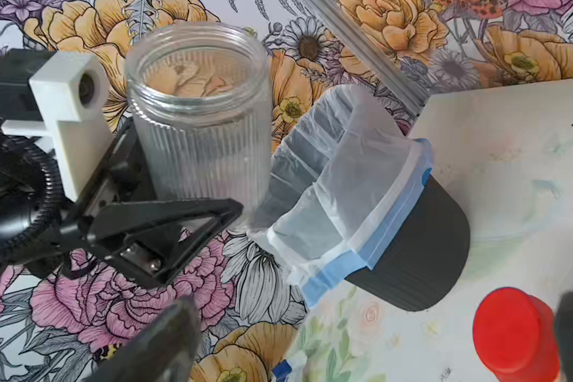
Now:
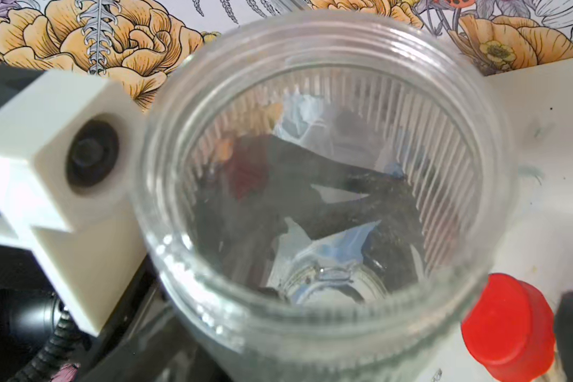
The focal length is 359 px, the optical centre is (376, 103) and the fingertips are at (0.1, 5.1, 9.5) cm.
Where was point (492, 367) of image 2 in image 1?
[500, 375]
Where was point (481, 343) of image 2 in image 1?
[491, 351]
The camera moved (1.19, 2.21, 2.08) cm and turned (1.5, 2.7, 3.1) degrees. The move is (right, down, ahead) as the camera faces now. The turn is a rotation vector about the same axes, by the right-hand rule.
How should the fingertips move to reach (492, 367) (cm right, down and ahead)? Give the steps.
Match in image 1: (500, 375)
Lens distortion: small, but non-square pixels can throw off triangulation
Estimated depth ≈ 26.5 cm
Right of the camera ≈ 8.6 cm
Down from the camera ≈ 18.1 cm
Offset = (right, down, depth) − fingertips = (8.6, 18.1, 26.5) − (0.1, 5.1, 9.5) = (8.5, 13.0, 17.0) cm
Is that point where the fingertips would close? no
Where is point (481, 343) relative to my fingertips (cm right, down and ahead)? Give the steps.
Match in image 1: (491, 351)
Lens distortion: small, but non-square pixels can throw off triangulation
Estimated depth ≈ 27.7 cm
Right of the camera ≈ 8.1 cm
Down from the camera ≈ 17.2 cm
Offset = (right, down, depth) − fingertips = (8.1, 17.2, 27.7) − (0.1, 5.1, 9.5) = (8.0, 12.1, 18.2) cm
Is that point where the fingertips would close? no
